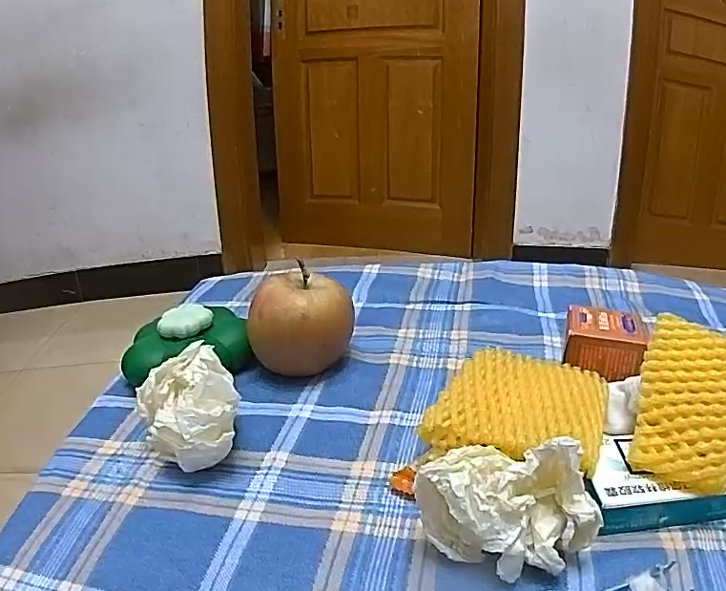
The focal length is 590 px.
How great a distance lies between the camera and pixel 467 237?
7.091ft

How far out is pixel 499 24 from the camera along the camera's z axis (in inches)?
66.46

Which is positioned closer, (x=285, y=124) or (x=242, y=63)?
(x=242, y=63)

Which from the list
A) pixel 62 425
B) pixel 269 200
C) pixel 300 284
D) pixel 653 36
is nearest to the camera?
pixel 300 284

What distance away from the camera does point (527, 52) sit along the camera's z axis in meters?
1.708

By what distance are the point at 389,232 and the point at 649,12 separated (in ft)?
4.135

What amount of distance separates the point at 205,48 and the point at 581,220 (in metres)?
1.365

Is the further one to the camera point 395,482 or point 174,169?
point 174,169

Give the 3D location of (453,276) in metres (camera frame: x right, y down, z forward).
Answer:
(0.079, -0.018, 0.516)

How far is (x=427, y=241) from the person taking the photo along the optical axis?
222.5 centimetres

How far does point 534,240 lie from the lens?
196.1 cm

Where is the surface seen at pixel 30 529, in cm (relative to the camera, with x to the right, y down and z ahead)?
(-17.5, 10.7, 24.9)

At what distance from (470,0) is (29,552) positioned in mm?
2035

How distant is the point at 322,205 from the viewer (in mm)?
2318

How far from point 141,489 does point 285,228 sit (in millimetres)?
2173

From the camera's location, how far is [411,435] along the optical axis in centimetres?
31.1

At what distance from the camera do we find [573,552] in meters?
0.223

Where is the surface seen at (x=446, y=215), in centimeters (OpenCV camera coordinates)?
(30.3, -30.3, 216.2)

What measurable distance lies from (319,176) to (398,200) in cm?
33.1

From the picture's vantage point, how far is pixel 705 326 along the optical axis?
0.428 metres

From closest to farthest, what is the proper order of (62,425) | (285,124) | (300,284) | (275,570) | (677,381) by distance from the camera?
(275,570) → (677,381) → (300,284) → (62,425) → (285,124)

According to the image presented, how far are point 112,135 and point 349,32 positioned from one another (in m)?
0.899

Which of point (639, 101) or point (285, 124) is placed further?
point (285, 124)
